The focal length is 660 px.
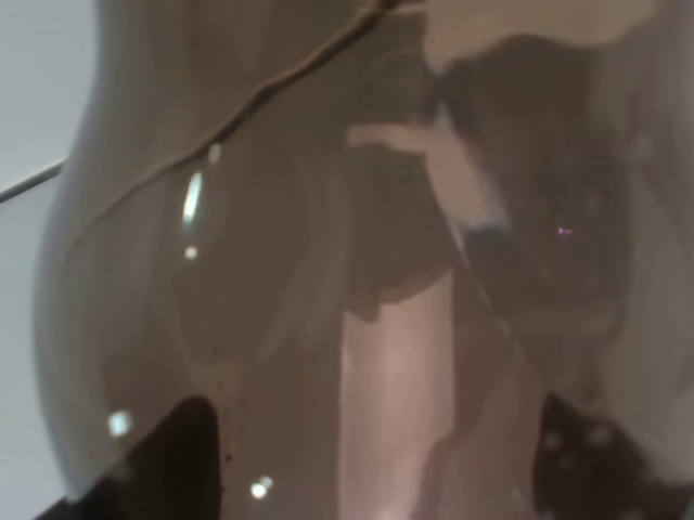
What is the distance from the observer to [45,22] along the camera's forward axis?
0.35 meters

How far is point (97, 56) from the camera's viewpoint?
0.34 meters

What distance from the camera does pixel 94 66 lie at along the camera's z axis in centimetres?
33.7

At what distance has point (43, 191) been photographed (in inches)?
12.74

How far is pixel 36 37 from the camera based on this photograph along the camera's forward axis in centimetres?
34.5

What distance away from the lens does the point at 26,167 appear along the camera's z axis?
335mm
